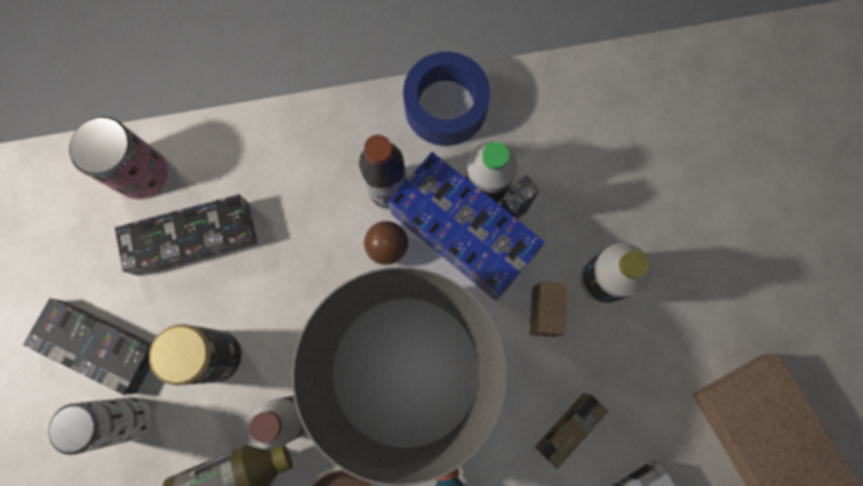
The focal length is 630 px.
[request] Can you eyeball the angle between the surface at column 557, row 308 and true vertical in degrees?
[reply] 90 deg
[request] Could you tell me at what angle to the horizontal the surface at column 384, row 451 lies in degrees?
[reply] 79 deg
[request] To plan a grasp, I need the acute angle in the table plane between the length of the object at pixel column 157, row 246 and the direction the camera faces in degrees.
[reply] 76 deg
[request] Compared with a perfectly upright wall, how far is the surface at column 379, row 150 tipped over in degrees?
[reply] 89 deg
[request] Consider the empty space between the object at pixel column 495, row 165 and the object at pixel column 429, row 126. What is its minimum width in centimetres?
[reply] 3.7 cm
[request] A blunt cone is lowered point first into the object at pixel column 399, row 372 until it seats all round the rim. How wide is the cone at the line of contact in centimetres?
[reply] 21.5 cm
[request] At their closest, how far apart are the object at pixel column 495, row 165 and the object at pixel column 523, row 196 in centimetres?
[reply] 0.8 cm
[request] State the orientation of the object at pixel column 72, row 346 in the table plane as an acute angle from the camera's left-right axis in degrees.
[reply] 25 deg
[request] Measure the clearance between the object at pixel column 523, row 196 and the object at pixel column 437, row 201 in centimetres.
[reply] 0.7 cm
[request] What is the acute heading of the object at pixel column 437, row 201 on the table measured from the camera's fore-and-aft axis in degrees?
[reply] 49 deg
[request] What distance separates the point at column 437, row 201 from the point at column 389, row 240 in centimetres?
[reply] 7.7 cm
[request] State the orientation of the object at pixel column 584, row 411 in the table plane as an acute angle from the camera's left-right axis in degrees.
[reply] 46 deg
